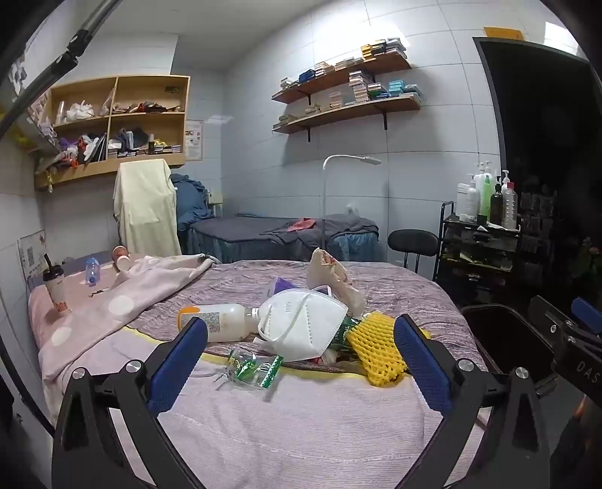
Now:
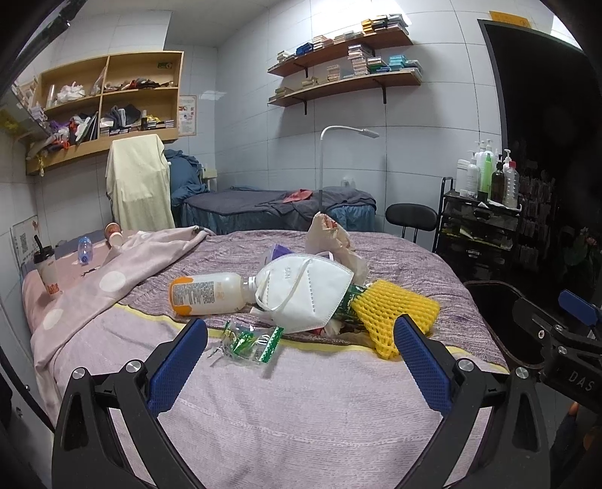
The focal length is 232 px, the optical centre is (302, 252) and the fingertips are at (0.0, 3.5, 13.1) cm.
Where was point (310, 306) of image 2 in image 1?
[308, 338]
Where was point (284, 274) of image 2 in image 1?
[284, 308]
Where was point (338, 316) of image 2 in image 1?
[334, 346]
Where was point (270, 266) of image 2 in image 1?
[272, 300]
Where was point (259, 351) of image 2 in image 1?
[260, 377]
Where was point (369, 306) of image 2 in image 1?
[363, 337]
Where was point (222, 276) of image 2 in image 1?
[227, 307]
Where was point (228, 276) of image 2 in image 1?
[233, 307]
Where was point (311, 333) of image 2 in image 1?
[309, 362]
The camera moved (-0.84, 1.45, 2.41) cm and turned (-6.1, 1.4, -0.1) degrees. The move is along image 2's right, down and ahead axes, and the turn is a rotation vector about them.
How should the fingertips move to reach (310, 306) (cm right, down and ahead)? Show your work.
Match in image 1: (308, 338)
Lens distortion: small
Without the rotation = (308, 338) rotated by (6.1, -1.4, 0.1) degrees = (302, 311)
Disparity in x = 302 - 310 = -8 px, too small to triangulate
Depth ~ 24.4 cm
Right of the camera = (x - centre x) * depth / focal length = (310 - 302) * 24.4 / 232 = 0.8 cm
Down from the camera = (y - centre y) * depth / focal length = (306 - 252) * 24.4 / 232 = 5.7 cm
From the fingertips = (right, down, depth) - fingertips = (0.8, 5.7, 24.4) - (0.0, 3.5, 13.1) = (0.8, 2.2, 11.3) cm
Between the fingers? no
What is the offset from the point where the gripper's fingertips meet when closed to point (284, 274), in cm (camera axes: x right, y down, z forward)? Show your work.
Match in image 1: (284, 308)
Lens distortion: small
Without the rotation = (284, 308) rotated by (6.1, -1.4, 0.1) degrees = (279, 282)
Disparity in y = 282 - 274 = 8 px, too small to triangulate
Depth ~ 28.1 cm
Right of the camera = (x - centre x) * depth / focal length = (284 - 302) * 28.1 / 232 = -2.2 cm
Down from the camera = (y - centre y) * depth / focal length = (274 - 252) * 28.1 / 232 = 2.7 cm
From the fingertips = (right, down, depth) - fingertips = (-2.2, 2.7, 28.1) - (0.0, 3.5, 13.1) = (-2.2, -0.8, 15.0) cm
Between the fingers? no
